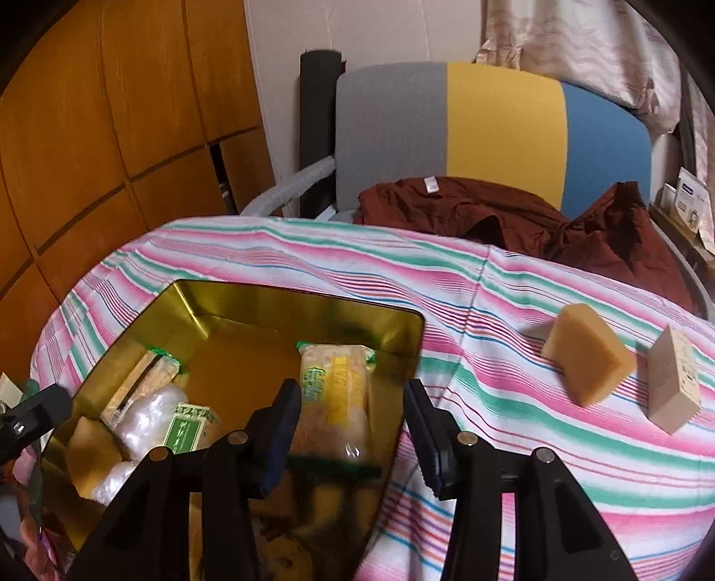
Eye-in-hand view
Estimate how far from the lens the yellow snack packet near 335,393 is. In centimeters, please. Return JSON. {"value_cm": 16.1}
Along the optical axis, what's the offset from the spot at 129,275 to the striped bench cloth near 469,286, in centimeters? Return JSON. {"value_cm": -15.4}
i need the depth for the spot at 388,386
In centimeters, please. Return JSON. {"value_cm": 20.0}
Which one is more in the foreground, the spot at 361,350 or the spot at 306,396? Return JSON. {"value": "spot at 306,396"}
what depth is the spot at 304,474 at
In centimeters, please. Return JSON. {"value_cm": 15.4}
